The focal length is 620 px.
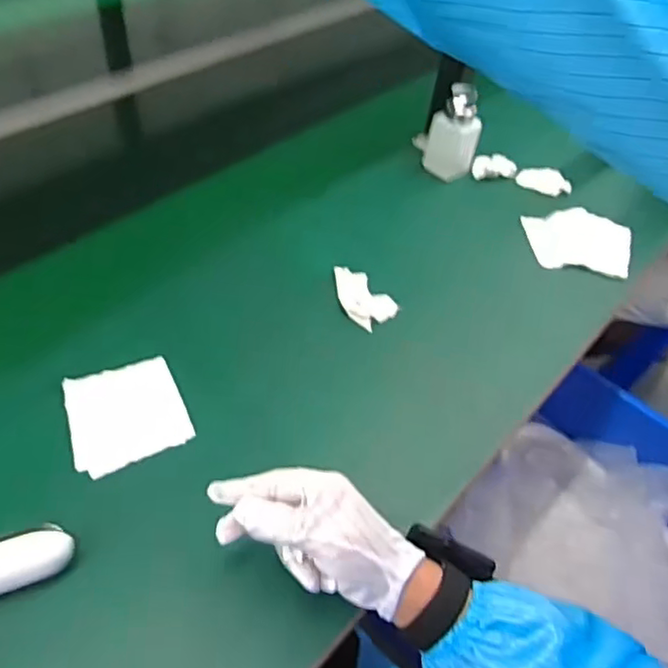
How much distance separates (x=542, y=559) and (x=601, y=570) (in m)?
0.10

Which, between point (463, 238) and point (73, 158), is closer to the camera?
point (463, 238)

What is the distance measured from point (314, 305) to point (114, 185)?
3.893 feet

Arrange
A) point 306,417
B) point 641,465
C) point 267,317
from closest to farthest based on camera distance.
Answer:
1. point 306,417
2. point 267,317
3. point 641,465

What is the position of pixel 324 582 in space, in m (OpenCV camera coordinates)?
(-0.007, 0.181, 0.448)

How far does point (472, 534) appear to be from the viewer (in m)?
1.13

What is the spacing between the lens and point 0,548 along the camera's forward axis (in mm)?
438

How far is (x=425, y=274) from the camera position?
0.75m

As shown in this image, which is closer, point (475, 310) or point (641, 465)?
point (475, 310)

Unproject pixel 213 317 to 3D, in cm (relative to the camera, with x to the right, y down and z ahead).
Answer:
(-13.0, -1.8, 66.7)

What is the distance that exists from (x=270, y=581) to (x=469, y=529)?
73.6 cm

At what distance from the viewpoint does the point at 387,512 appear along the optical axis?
1.740ft

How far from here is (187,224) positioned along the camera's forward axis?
0.73 metres

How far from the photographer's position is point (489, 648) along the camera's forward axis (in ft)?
1.36

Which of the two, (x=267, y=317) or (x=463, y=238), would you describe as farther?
(x=463, y=238)

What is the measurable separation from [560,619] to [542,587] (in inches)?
27.31

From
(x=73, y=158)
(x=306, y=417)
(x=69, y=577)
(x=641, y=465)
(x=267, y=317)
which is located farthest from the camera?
(x=73, y=158)

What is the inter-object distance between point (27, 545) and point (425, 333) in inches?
16.90

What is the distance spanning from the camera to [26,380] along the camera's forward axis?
0.58 metres

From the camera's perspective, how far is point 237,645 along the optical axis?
0.48m

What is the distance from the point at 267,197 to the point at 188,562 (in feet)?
1.57

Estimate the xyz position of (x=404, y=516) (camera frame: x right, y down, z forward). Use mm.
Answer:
(60, 155, 524)

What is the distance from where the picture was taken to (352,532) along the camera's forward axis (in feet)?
1.39
